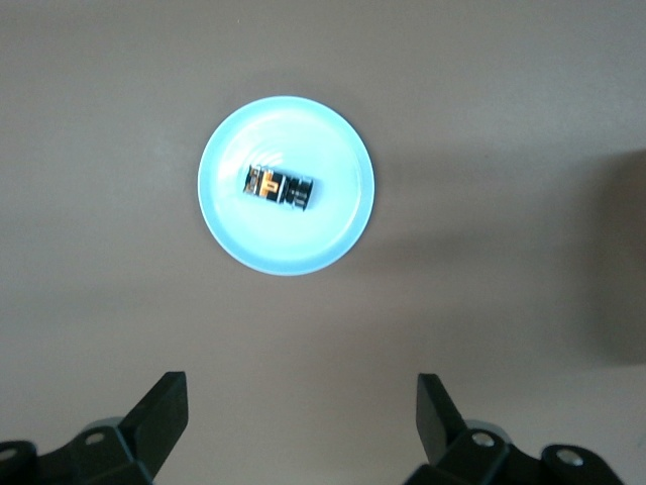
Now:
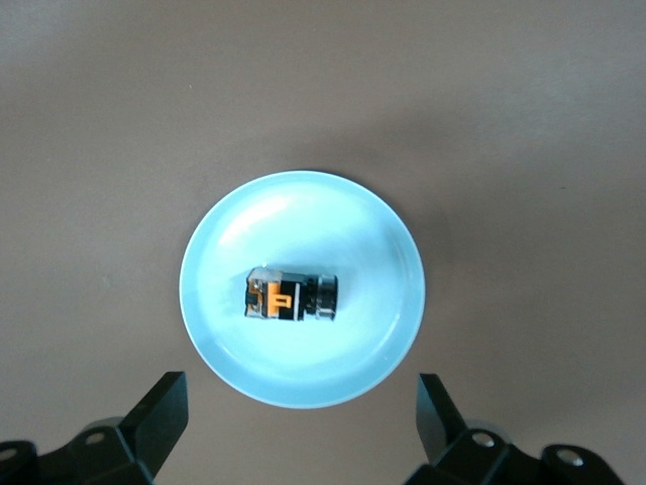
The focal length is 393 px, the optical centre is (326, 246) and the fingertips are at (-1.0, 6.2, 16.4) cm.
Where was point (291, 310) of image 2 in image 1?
[276, 194]
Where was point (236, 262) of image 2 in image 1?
[243, 156]
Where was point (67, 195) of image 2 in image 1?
[131, 81]
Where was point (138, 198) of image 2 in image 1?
[182, 94]
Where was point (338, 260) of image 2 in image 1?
[316, 171]
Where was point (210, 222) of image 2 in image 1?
[230, 123]
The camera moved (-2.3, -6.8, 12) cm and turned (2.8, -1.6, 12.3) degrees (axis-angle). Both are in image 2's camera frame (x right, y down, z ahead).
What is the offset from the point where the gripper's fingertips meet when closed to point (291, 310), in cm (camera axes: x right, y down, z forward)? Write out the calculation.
Match in image 1: (276, 194)
Lens distortion: small
With the camera's turn undone = (276, 194) rotated by (-2.8, 1.6, -12.3) degrees = (279, 224)
Shift in y = 224 - 310 = -86 px
Pixels from centre = 224 - 246 = -22 px
Depth = (focal length * move down - pixels from centre * move ahead) / shift = (393 * (-6.8) - (-22) * 12) / (-86) = (-2672.4 - (-264)) / (-86) = -2408.4 / (-86) = 28.0 cm
Right of the camera = (x - centre x) * depth / focal length = (291 - 326) * 28.0 / 393 = -2.5 cm
Down from the camera = (y - centre y) * depth / focal length = (310 - 246) * 28.0 / 393 = 4.6 cm
From the fingertips = (right, down, depth) - fingertips = (-2.5, 4.6, 28.0) - (-1.0, 6.2, 16.4) = (-1.5, -1.6, 11.6) cm
If I closed now, would that point be between the fingertips? no
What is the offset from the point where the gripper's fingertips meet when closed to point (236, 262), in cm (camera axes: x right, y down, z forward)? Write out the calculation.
Match in image 1: (243, 156)
Lens distortion: small
With the camera's turn undone = (243, 156) rotated by (-2.8, 1.6, -12.3) degrees = (240, 195)
Shift in y = 195 - 262 = -67 px
Pixels from centre = 195 - 246 = -51 px
Depth = (focal length * move down - pixels from centre * move ahead) / shift = (393 * (-6.8) - (-51) * 12) / (-67) = (-2672.4 - (-612)) / (-67) = -2060.4 / (-67) = 30.8 cm
Right of the camera = (x - centre x) * depth / focal length = (236 - 326) * 30.8 / 393 = -7.1 cm
Down from the camera = (y - centre y) * depth / focal length = (262 - 246) * 30.8 / 393 = 1.3 cm
From the fingertips = (right, down, depth) - fingertips = (-7.1, 1.3, 30.8) - (-1.0, 6.2, 16.4) = (-6.1, -4.9, 14.4) cm
If I closed now, would that point be between the fingertips? no
